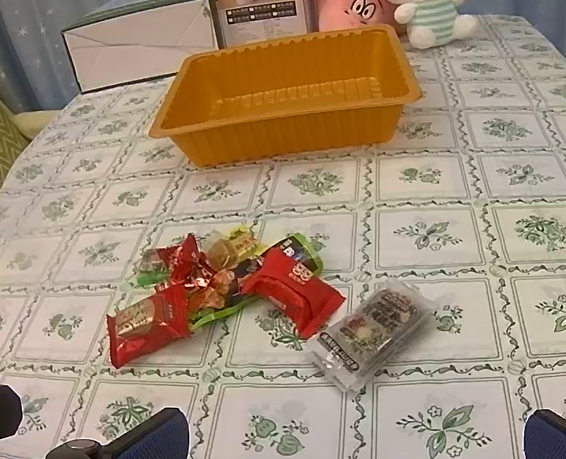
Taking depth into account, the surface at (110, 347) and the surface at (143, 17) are 23 inches apart.
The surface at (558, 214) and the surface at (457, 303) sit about 6 inches from each other.
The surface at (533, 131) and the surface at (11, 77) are 61 inches apart.
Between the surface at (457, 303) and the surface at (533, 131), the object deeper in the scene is the surface at (533, 131).
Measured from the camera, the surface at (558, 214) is 16 inches away.
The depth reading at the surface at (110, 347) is 14 inches.
